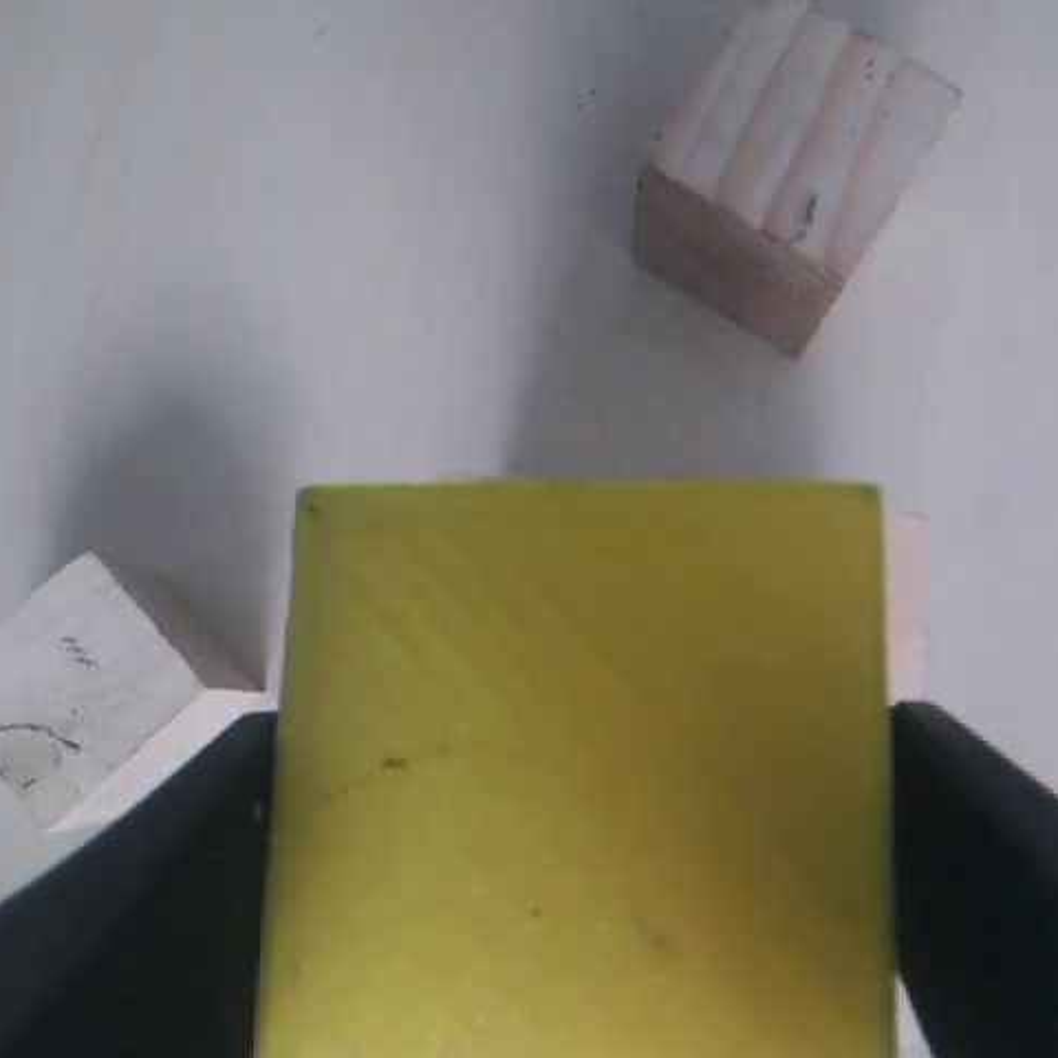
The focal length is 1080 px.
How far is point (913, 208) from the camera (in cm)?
27.6
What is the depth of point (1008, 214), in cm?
27.4
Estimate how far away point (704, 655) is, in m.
0.101
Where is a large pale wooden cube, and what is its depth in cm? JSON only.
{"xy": [790, 153], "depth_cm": 22.7}
